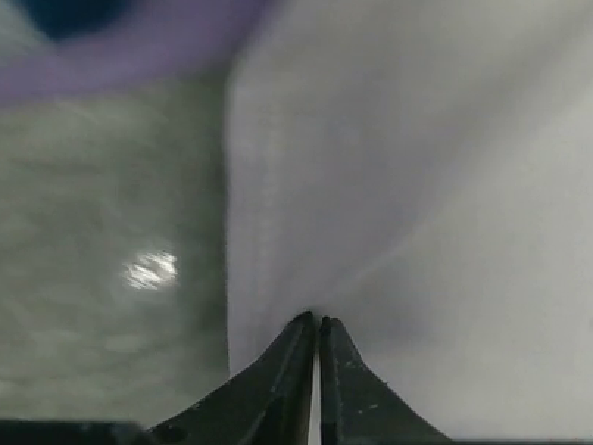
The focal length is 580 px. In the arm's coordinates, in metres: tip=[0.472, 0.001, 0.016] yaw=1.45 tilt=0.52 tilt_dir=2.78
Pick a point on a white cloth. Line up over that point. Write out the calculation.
White cloth: pixel (521, 123)
Going straight down, the gripper lands at: (314, 325)
Offset right in the picture ≈ 0.050 m
Offset up in the picture ≈ 0.052 m
Picture right, in the arm's axes = (cos(yaw), sin(yaw)) = (cos(1.45), sin(1.45)) = (0.121, 0.993)
Picture up, in the arm's axes = (-sin(yaw), cos(yaw)) = (-0.993, 0.121)
Move = offset right × picture right + offset up × picture up = 0.050 × (0.121, 0.993) + 0.052 × (-0.993, 0.121) = (-0.046, 0.056) m
Target = tip + move = (0.472, 0.001) + (-0.046, 0.056) = (0.426, 0.057) m
Distance to move = √((-0.046)² + 0.056²) = 0.072 m
Already lined up (within 0.02 m)? 0.072 ≥ 0.02, so no
